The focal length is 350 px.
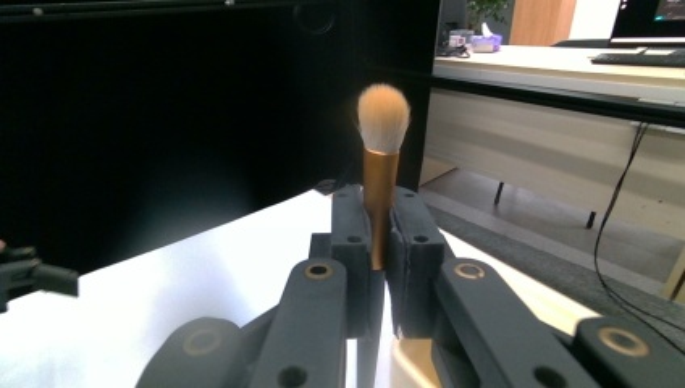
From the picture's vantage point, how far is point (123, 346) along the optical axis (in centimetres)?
37.5

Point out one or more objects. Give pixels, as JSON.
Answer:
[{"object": "makeup brush", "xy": [380, 172]}]

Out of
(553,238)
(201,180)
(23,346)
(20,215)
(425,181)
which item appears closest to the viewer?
(23,346)

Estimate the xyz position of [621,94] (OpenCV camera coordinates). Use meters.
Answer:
(0.841, -0.300, 1.044)

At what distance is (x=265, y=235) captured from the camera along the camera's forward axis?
54.2 centimetres

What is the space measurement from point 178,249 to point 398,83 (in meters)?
1.00

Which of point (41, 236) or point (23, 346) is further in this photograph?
point (41, 236)

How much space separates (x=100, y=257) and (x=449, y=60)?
4.916 feet

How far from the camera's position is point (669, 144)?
1.05 meters

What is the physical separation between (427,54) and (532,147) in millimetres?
564

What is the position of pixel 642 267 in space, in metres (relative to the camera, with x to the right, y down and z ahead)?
(1.162, 0.282, 1.342)

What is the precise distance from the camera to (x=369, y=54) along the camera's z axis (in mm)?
1381

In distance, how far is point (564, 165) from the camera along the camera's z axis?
4.242ft

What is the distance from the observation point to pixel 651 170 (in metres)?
1.10

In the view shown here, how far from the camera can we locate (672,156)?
1.05 metres

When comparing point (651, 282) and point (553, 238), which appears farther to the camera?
point (553, 238)

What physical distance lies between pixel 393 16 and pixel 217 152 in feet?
2.58

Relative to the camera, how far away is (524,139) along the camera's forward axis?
1.38m
